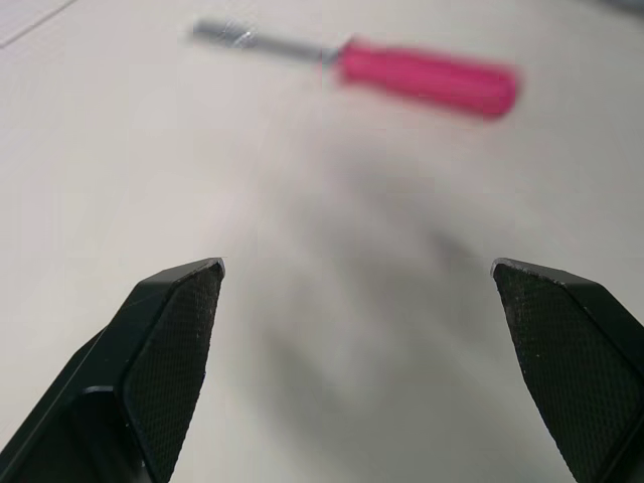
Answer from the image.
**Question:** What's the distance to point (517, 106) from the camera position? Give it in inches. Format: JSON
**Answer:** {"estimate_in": 7.6}

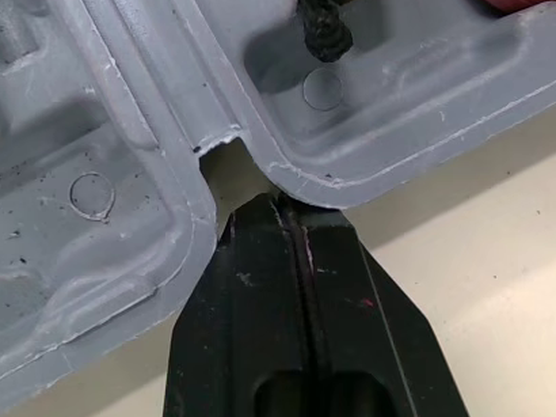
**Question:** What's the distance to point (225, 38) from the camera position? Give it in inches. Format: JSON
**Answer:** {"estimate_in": 3.2}

